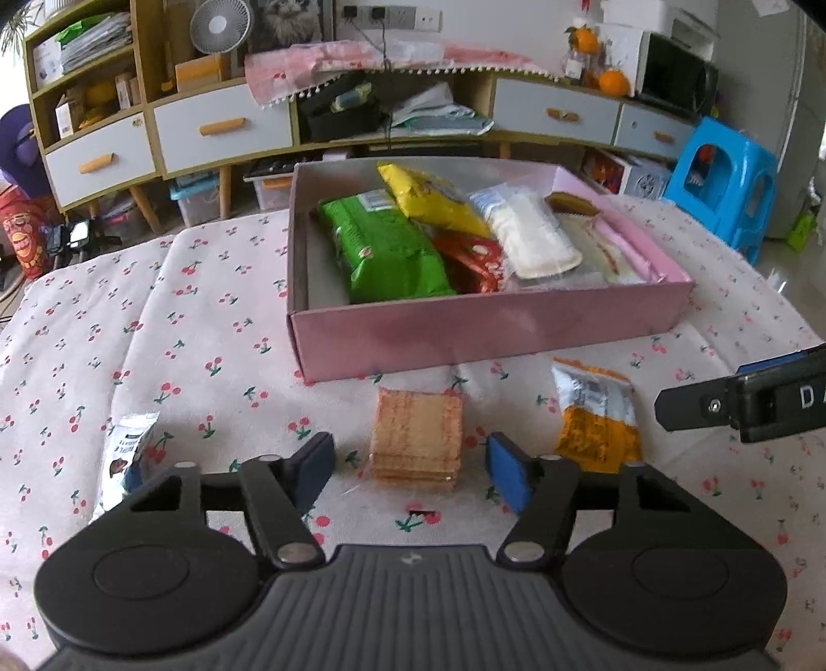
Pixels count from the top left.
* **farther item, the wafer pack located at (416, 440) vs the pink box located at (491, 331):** pink box
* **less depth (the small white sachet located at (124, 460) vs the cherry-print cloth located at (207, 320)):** small white sachet
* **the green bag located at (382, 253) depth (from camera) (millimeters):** 190
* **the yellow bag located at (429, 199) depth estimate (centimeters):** 21.3
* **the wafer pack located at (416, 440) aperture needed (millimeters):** 35
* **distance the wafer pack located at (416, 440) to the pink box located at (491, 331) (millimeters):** 71
